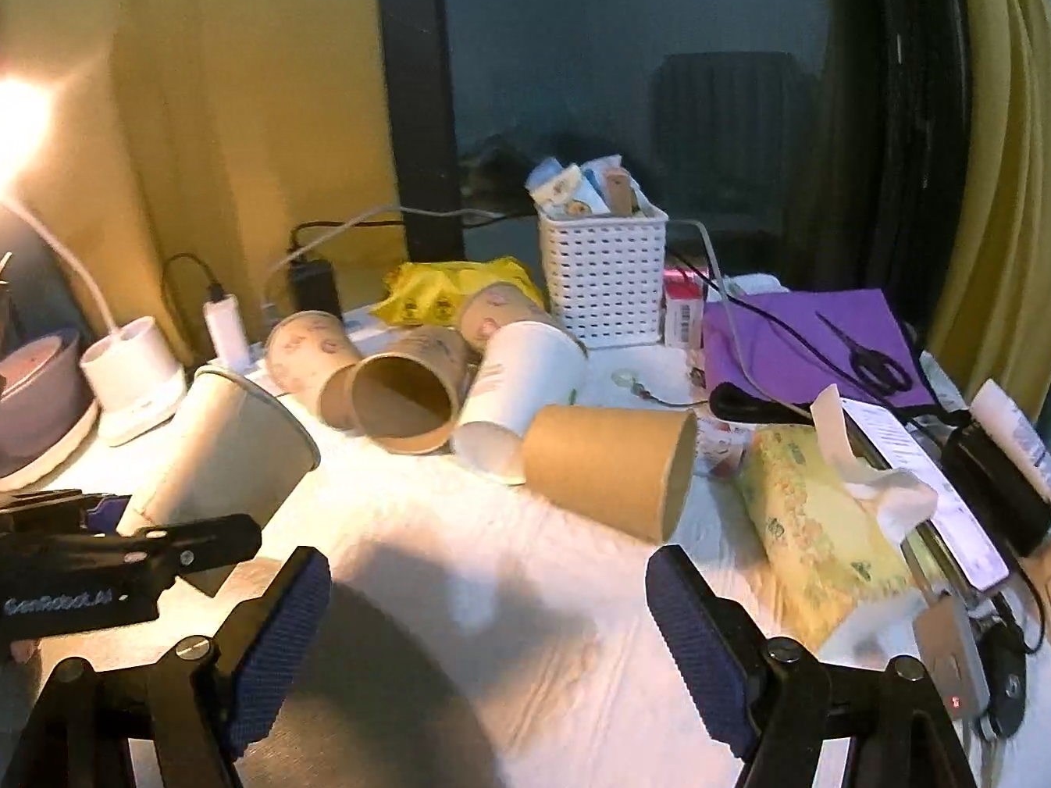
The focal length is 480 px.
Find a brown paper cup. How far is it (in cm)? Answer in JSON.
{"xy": [617, 467], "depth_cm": 21.5}
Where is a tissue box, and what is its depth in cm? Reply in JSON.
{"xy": [838, 569], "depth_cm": 15.9}
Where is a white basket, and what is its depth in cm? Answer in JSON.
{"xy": [603, 266], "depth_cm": 36.1}
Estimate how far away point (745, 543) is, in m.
0.225
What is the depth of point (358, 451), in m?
0.319
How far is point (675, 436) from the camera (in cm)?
20.2
